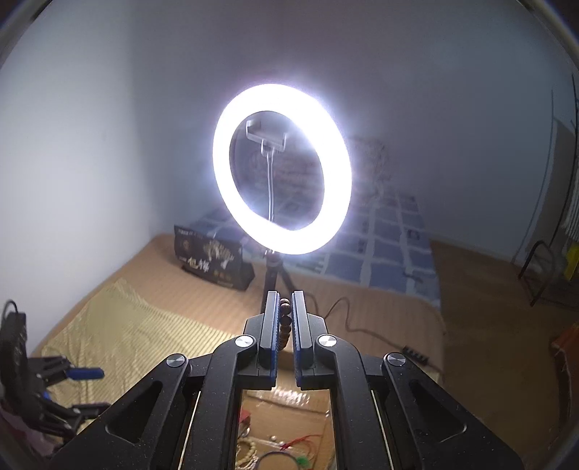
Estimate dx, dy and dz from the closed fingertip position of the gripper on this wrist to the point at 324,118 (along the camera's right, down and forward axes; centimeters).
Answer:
(4.1, -16.8, 8.3)

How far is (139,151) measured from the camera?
595 mm

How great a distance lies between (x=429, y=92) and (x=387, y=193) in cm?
78.0

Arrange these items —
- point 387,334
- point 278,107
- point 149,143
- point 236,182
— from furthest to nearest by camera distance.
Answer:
1. point 149,143
2. point 387,334
3. point 236,182
4. point 278,107

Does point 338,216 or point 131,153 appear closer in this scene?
point 338,216

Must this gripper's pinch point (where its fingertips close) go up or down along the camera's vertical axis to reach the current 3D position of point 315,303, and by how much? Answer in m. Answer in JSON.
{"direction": "down", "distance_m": 0.122}

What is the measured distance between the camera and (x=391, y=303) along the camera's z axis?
53.2 centimetres

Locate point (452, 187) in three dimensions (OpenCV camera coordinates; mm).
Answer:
(1176, -374, 1215)

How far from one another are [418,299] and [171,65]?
1.148 m

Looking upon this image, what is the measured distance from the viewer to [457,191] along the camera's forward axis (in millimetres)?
1209

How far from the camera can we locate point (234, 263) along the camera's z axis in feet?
1.758

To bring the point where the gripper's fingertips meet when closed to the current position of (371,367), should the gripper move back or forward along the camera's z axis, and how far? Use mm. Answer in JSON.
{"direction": "back", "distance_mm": 63}

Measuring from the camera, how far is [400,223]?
963mm

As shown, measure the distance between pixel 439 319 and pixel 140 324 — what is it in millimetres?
779

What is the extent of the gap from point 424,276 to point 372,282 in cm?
20.8

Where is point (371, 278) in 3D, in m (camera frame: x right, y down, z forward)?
(0.262, 0.115, 0.637)

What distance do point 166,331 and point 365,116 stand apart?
1504mm

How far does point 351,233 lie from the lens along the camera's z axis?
862mm

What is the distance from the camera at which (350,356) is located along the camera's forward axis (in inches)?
2.70

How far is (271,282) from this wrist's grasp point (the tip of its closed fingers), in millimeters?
309

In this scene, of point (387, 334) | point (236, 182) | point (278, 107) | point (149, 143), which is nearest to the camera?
point (278, 107)

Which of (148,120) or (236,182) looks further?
(148,120)

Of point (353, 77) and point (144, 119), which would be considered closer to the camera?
point (144, 119)

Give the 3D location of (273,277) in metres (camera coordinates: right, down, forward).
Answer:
(-0.022, 0.072, 0.432)

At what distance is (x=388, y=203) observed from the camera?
1.169 m

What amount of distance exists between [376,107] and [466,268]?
1.231m

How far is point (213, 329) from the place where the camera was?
46.0cm
